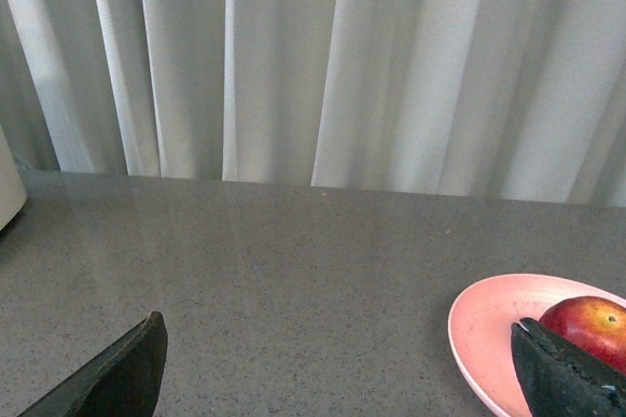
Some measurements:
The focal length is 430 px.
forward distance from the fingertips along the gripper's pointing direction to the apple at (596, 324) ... 19 centimeters
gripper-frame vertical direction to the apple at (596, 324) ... down
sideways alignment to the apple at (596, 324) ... 23 centimeters right
